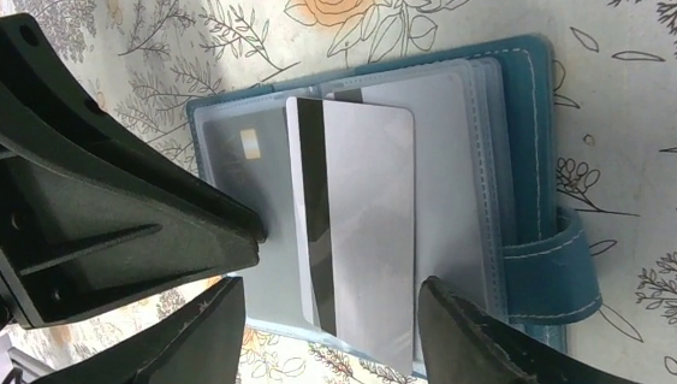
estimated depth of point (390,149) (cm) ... 14.6
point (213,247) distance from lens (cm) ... 18.4
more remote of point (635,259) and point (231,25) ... point (231,25)
